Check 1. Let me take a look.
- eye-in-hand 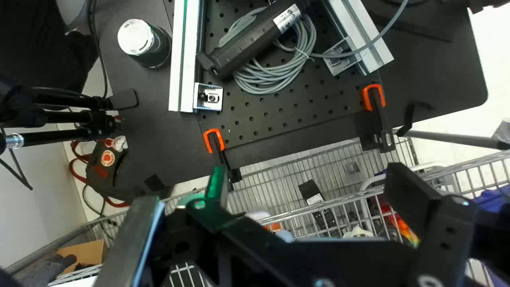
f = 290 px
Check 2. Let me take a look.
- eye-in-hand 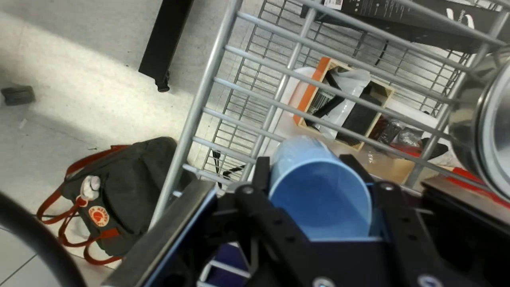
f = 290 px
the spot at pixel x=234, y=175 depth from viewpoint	904 mm
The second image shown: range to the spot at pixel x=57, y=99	833 mm
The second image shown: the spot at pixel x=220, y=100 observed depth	843 mm
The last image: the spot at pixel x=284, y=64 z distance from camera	796 mm
